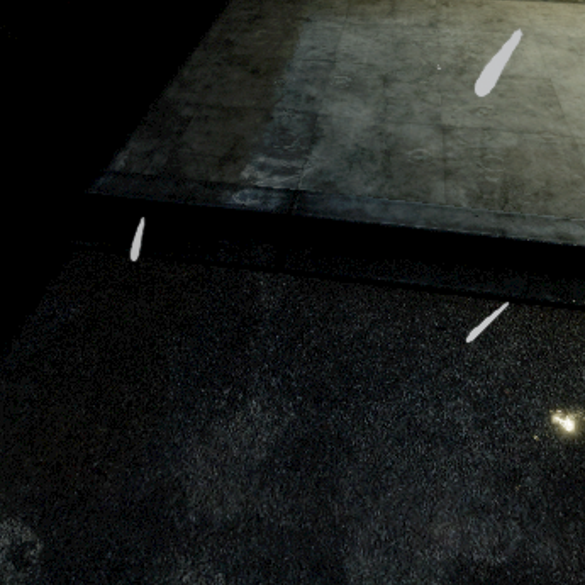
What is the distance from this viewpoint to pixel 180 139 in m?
5.11

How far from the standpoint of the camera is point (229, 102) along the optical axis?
5.57 m

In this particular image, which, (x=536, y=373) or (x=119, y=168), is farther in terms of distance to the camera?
(x=119, y=168)

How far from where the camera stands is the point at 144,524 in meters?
3.13

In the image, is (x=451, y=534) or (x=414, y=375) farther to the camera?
(x=414, y=375)

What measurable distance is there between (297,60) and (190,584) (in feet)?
17.7

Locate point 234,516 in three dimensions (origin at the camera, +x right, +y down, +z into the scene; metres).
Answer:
(-0.31, 1.18, 3.15)

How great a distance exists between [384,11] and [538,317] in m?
5.32

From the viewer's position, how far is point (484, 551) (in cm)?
301

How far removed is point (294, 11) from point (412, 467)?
6.41 meters

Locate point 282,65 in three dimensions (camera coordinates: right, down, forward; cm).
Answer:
(-12, -272, 613)

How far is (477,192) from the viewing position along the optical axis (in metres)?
4.52

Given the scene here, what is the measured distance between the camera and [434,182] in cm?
462

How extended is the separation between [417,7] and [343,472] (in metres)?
6.69

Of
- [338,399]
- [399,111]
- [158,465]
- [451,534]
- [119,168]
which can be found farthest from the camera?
[399,111]

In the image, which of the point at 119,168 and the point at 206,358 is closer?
the point at 206,358

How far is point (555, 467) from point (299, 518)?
1.51 meters

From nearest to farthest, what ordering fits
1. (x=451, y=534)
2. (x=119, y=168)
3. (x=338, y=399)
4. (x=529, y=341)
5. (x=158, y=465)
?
(x=451, y=534), (x=158, y=465), (x=338, y=399), (x=529, y=341), (x=119, y=168)

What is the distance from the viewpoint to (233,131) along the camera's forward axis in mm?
5193

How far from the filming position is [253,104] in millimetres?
5536

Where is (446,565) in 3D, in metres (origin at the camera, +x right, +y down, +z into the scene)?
(0.79, 1.37, 2.97)

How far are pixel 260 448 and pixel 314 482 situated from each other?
38 cm

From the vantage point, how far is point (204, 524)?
10.2 feet
